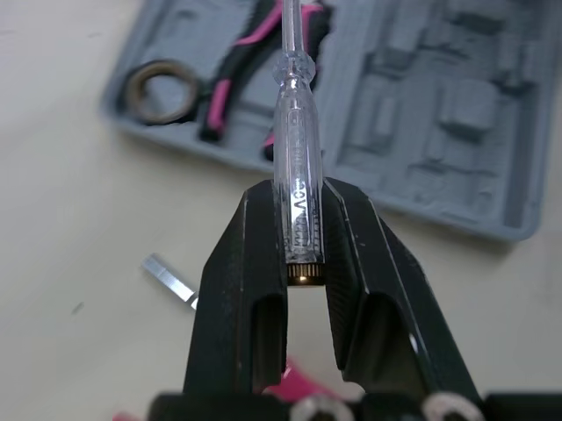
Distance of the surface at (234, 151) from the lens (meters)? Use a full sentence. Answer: Looking through the camera, the surface at (234, 151) is about 0.212 meters away.
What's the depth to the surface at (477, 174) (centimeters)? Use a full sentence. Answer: The distance from the camera to the surface at (477, 174) is 20.4 centimeters.
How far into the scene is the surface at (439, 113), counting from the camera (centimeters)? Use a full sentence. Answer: From where the picture was taken, the surface at (439, 113) is about 21.6 centimeters away.
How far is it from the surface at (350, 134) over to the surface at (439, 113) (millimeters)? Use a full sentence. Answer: The distance of the surface at (350, 134) from the surface at (439, 113) is about 59 millimeters.
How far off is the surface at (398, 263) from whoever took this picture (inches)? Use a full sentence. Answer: The surface at (398, 263) has a depth from the camera of 2.5 inches.
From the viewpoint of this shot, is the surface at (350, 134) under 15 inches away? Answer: yes
